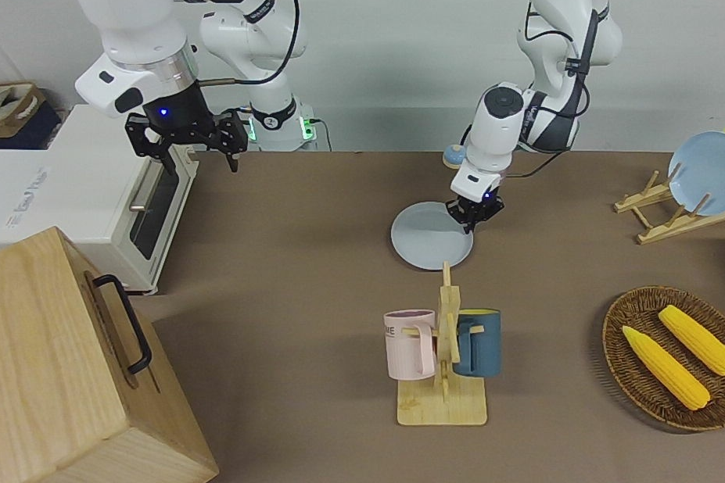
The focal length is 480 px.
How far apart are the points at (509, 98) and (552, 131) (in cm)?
11.1
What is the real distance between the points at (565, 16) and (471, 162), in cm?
29.6
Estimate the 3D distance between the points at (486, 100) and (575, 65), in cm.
18.0
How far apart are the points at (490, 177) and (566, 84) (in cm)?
21.4
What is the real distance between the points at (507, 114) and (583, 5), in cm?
23.3
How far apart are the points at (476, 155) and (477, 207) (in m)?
0.166
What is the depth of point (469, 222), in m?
1.058
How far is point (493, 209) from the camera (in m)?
1.045
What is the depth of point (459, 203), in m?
1.004
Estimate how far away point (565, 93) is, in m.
0.869
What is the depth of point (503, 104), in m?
0.816
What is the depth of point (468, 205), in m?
1.014
